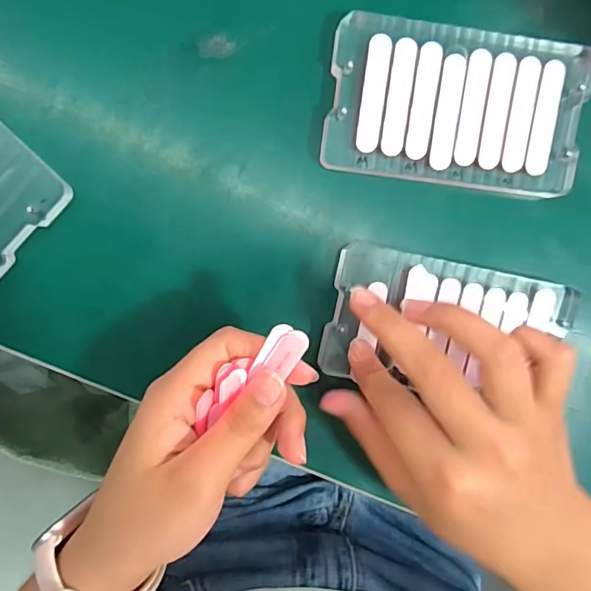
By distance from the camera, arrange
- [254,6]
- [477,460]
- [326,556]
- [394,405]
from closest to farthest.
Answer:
[477,460]
[394,405]
[254,6]
[326,556]

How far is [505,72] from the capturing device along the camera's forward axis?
0.245 meters

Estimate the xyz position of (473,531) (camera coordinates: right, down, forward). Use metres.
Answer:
(0.073, 0.098, 0.202)

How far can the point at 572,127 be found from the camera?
0.833 feet

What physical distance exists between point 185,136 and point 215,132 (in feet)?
0.048

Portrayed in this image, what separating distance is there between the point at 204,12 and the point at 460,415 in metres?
0.213

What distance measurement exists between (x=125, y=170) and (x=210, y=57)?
67mm

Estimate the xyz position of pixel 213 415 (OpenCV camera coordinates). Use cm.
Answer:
(-3.5, 5.1, 20.6)

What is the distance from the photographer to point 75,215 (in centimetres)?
24.2

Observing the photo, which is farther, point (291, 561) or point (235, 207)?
point (291, 561)

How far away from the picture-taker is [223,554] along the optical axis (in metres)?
0.364

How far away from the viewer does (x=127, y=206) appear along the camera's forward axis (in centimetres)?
24.5

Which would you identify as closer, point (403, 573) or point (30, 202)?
point (30, 202)

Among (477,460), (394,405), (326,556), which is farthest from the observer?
(326,556)

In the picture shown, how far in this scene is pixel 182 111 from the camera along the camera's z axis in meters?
0.243

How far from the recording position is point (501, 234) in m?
0.266

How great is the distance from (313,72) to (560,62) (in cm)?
11.5

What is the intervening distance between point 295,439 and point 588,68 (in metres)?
0.224

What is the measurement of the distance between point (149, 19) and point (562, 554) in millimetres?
311

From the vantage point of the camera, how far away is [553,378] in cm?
20.6

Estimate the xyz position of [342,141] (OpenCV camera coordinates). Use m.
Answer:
(0.022, -0.072, 0.243)

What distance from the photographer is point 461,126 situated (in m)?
0.245

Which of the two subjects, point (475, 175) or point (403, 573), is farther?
point (403, 573)
